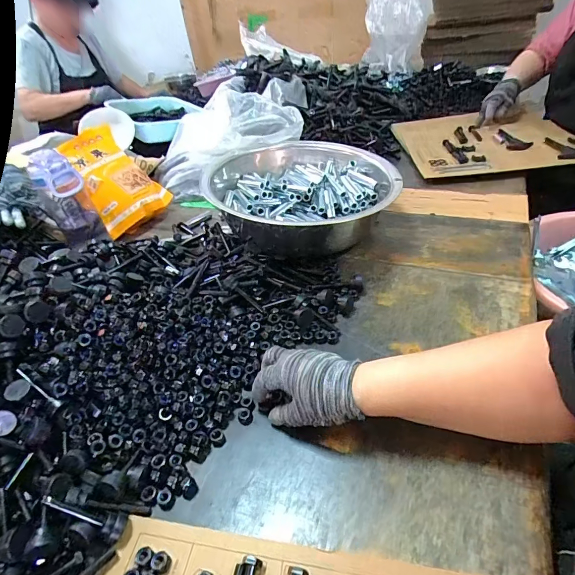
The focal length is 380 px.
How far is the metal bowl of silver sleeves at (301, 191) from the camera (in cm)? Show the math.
Opposite edges: (201, 191), (403, 183)
Actual span ≈ 38.1 cm
Apparent span = √((403 − 201)² + (191 − 183)²) = 202 px
Distance from the camera = focal length × actual span ÷ apparent span = 380 × 38.1 ÷ 202 = 71.7 cm
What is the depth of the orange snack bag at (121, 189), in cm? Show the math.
Opposite edges: (85, 129), (146, 221)
Actual span ≈ 24.2 cm
Apparent span = √((146 − 85)² + (221 − 129)²) = 110 px
Distance from the camera = focal length × actual span ÷ apparent span = 380 × 24.2 ÷ 110 = 83.6 cm
